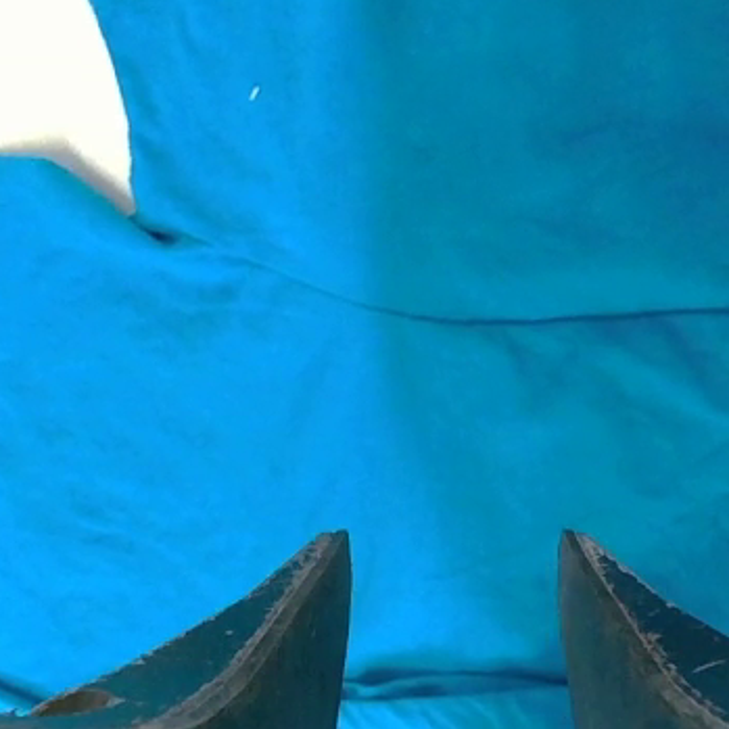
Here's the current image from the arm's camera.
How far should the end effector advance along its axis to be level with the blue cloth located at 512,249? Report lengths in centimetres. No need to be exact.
Around 8 centimetres.

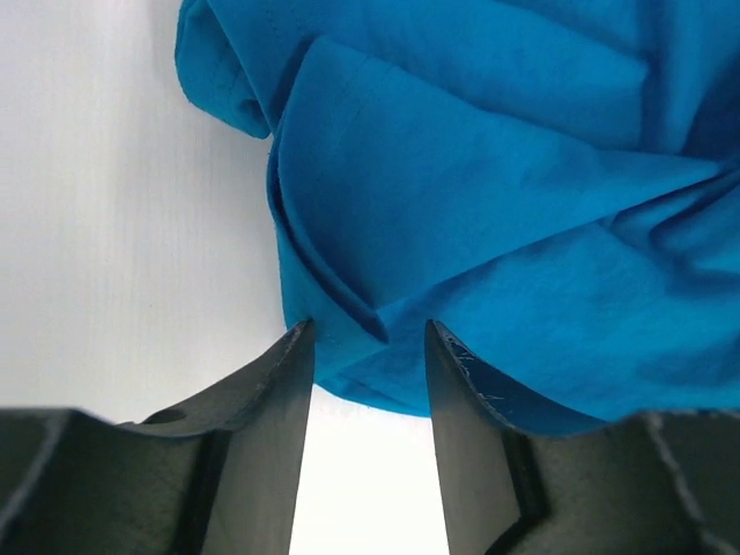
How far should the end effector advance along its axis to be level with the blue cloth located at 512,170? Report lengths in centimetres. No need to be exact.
Around 3 centimetres.

